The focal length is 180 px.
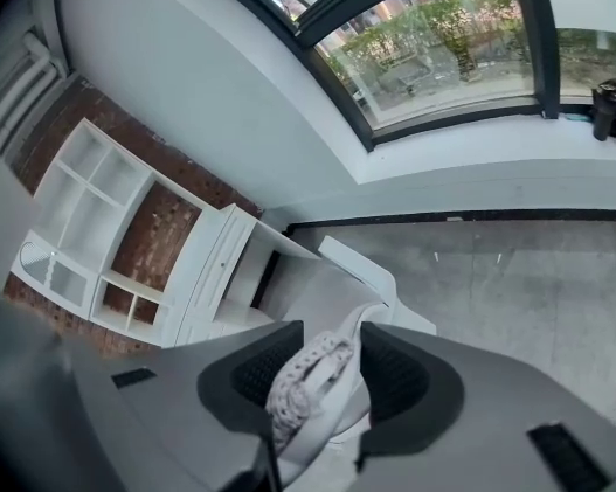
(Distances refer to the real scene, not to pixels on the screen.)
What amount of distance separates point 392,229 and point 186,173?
1.592 m

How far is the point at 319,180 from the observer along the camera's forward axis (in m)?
0.941

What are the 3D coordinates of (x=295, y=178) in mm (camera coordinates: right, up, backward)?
(-82, 398, -1009)

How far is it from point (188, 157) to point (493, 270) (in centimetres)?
209.3

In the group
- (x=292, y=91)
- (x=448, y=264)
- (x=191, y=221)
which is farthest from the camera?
(x=191, y=221)

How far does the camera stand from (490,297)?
1.648 ft

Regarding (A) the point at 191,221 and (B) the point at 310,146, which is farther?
(A) the point at 191,221

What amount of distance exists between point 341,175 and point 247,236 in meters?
0.592

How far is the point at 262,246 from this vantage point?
1.678 m

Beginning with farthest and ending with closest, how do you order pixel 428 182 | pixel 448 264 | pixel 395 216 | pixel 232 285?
pixel 232 285 → pixel 395 216 → pixel 448 264 → pixel 428 182

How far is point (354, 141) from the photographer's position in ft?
2.666

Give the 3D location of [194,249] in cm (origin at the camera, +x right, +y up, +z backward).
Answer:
(-79.3, -2.9, -116.3)

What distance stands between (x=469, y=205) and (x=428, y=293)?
466 millimetres

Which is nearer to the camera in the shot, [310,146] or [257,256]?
[310,146]

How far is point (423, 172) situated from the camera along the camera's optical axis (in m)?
0.583

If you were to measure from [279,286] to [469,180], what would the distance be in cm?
150.1

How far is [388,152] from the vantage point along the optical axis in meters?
0.767

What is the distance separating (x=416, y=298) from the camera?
74.7cm

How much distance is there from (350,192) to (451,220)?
577 millimetres

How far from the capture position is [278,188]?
1.205 metres

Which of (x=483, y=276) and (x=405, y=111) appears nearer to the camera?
(x=483, y=276)

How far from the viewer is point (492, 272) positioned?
1.725 ft

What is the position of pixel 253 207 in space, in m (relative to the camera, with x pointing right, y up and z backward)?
(-0.519, 0.357, -1.633)
